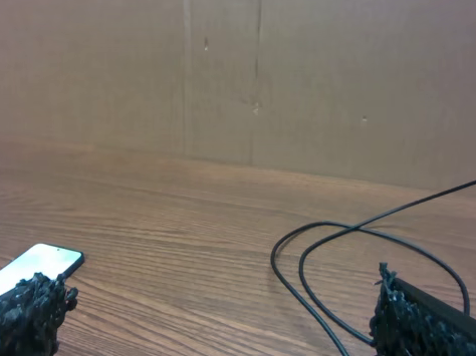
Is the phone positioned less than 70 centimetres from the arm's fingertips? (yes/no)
yes
